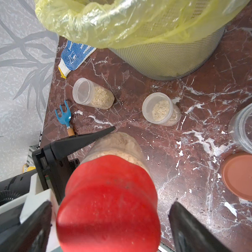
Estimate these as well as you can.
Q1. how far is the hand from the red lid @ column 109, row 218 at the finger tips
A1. Around 0.8 inches to the red lid @ column 109, row 218.

